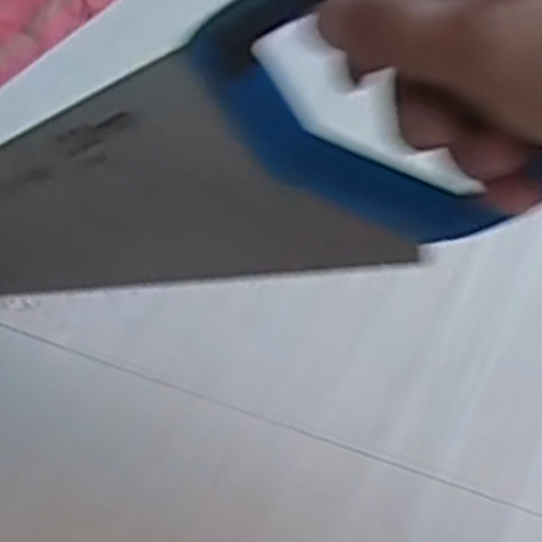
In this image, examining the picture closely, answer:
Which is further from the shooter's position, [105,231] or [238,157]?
[105,231]

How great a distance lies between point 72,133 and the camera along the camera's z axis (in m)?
0.473

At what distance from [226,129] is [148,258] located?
10.9 cm

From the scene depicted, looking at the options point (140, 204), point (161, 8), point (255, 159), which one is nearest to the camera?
point (255, 159)

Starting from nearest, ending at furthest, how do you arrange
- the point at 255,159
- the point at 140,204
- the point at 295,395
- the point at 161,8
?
1. the point at 255,159
2. the point at 140,204
3. the point at 295,395
4. the point at 161,8

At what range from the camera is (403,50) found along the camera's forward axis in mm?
331

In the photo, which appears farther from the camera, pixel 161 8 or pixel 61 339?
pixel 161 8

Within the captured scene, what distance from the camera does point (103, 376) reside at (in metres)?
0.582

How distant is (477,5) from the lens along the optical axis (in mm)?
314

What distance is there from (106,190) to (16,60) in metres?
1.951

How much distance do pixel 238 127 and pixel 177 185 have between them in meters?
0.057

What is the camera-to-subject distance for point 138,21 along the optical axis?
2.952 ft

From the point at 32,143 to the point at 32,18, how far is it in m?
2.030

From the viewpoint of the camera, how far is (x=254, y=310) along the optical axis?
1.916 ft

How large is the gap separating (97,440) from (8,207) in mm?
141

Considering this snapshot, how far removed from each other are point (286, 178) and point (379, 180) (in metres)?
0.044

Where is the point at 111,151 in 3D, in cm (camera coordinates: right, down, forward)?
(-7.6, -5.6, 47.0)

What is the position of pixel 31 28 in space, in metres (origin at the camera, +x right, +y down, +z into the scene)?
(-0.563, -0.570, 2.387)

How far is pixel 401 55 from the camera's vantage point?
33.3 centimetres

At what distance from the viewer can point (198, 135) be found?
44.1 cm

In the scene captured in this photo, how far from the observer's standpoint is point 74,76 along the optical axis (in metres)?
0.836

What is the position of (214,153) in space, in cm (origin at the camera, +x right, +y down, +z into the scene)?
(-2.5, -5.3, 44.4)

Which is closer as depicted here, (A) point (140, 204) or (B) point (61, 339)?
(A) point (140, 204)
